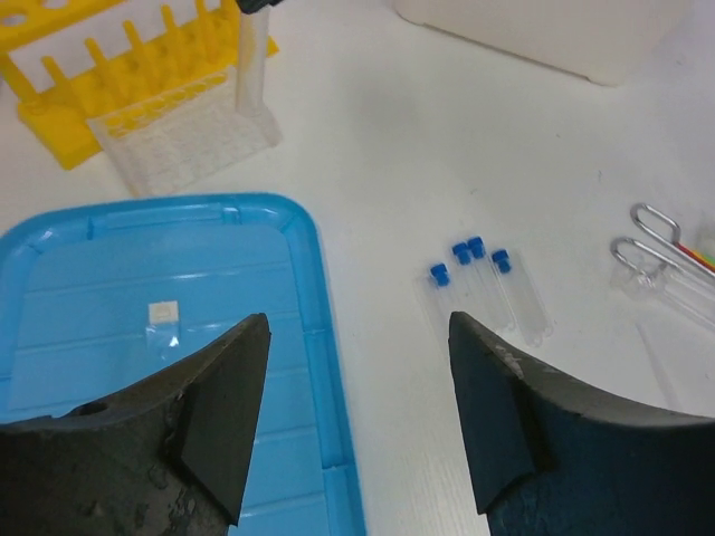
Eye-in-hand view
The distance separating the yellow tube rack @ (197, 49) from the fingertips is three hundred ninety-nine millimetres.
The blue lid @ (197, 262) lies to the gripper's left.
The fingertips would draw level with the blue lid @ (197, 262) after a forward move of one hundred thirty-seven millimetres.
